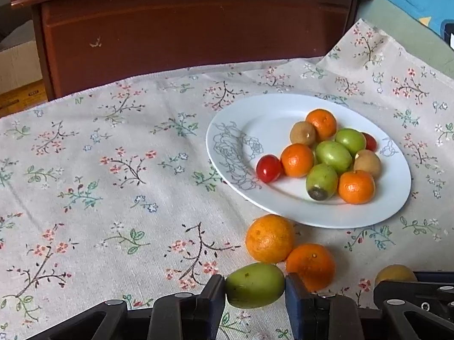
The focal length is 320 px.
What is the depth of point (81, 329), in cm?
7.7
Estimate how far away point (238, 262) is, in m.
0.22
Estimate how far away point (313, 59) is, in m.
0.46
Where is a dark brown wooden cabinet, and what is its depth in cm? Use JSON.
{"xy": [193, 30], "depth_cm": 35.3}
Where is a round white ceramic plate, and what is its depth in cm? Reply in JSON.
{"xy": [394, 204], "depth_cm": 26.5}
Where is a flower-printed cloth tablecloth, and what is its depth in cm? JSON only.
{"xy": [86, 200], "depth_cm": 24.0}
